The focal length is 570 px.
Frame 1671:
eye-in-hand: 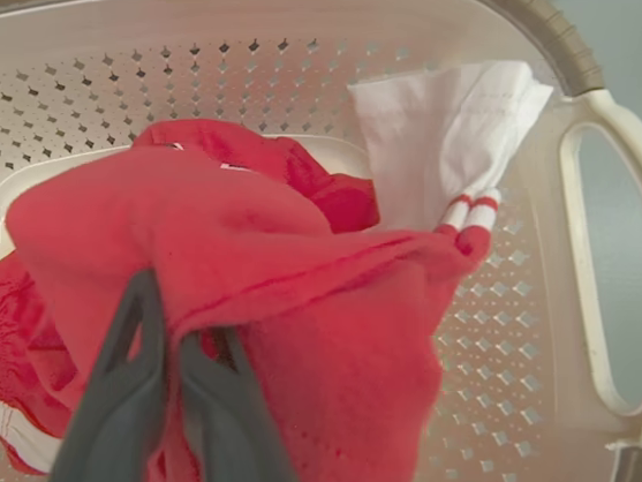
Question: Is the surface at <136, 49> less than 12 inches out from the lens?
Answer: Yes

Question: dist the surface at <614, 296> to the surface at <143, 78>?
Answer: It comes to 13.9 inches.

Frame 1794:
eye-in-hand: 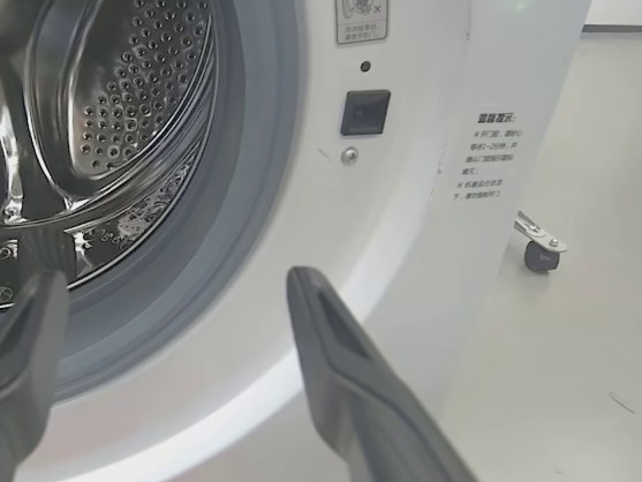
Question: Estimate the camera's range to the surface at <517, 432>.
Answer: Its depth is about 30.5 inches.

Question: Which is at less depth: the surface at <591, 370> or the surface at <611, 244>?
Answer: Going with the surface at <591, 370>.

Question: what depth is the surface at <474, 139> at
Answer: Maybe 10.2 inches.

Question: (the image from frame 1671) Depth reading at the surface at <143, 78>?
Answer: Depth: 8.7 inches.

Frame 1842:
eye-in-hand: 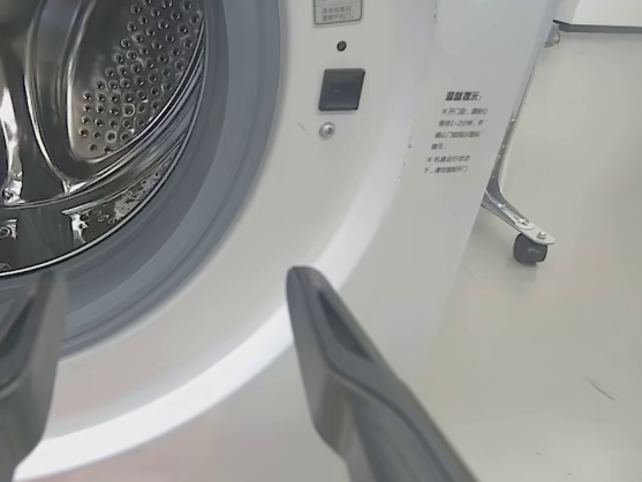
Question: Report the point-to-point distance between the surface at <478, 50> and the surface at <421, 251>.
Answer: I get 4.2 inches.

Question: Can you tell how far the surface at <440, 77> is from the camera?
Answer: Roughly 10.5 inches from the viewpoint.

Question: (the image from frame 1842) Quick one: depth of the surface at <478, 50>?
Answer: The surface at <478, 50> sits about 10.5 inches away.

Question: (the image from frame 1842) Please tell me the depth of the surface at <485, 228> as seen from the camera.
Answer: 47.2 inches or so.

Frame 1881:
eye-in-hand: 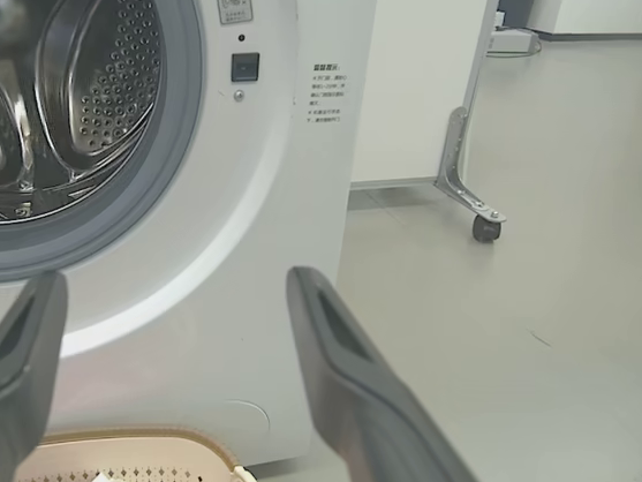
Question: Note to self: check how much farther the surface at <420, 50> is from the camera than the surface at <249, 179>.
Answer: Estimated 29.2 inches.

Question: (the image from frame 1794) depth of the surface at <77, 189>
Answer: 22.7 inches, roughly.

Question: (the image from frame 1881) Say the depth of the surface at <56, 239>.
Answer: The surface at <56, 239> sits about 15.8 inches away.

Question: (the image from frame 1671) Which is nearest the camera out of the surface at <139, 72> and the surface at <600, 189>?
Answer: The surface at <139, 72> is nearer the lens.

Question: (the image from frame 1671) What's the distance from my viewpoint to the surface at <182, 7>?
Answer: Around 7.4 inches.

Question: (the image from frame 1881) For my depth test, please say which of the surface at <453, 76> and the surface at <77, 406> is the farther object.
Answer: the surface at <453, 76>

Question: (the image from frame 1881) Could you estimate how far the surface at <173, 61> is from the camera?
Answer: It's 14.7 inches away.

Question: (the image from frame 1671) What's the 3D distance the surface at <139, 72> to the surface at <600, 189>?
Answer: The distance is about 13.2 inches.

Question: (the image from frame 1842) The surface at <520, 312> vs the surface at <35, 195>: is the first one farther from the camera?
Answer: Yes

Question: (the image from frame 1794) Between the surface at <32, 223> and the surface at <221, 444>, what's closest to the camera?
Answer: Looks like the surface at <221, 444>.

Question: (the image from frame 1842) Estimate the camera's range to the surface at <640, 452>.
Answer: Approximately 31.0 inches.

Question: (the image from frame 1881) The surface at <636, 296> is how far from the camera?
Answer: The camera is 44.2 inches from the surface at <636, 296>.

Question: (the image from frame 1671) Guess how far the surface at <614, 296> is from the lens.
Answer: It's roughly 17.2 inches from the lens.

